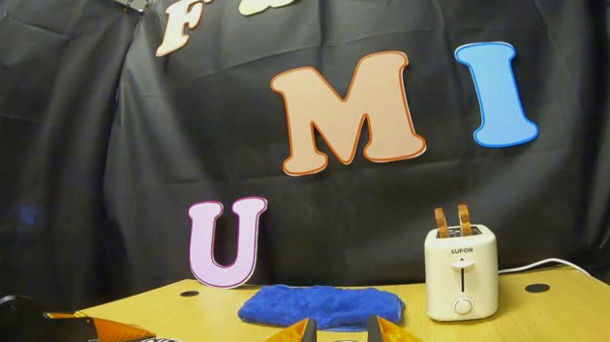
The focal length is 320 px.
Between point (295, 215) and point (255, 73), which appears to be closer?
point (295, 215)

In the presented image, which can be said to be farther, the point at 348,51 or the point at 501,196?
the point at 348,51

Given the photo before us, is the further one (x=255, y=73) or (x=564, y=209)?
(x=255, y=73)

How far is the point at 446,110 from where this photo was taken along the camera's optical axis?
708 mm

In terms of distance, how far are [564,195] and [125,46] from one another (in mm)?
1884

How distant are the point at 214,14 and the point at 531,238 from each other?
1411mm

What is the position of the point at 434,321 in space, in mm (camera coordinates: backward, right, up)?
(-461, 227, -310)

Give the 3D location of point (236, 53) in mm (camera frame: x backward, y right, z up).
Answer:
(-983, -245, 460)

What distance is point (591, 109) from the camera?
528 millimetres

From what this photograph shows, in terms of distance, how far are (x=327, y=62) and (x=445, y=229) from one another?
0.619 m

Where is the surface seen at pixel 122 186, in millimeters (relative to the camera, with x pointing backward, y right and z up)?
(-1087, -739, -60)

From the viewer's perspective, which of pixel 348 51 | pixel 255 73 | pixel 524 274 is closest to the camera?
pixel 524 274

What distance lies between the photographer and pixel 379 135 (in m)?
0.767

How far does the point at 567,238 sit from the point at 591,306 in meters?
0.293

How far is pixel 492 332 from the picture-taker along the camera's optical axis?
1.170ft

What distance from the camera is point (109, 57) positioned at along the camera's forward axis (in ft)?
3.916

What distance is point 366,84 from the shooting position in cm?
79.3

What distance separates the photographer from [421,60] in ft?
2.452

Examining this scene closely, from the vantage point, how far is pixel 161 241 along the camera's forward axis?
3.339ft

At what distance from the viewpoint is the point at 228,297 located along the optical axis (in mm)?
760

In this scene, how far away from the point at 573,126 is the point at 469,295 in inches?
22.19

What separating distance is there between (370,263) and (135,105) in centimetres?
115.1

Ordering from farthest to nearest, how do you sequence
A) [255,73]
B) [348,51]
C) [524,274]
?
[255,73]
[348,51]
[524,274]
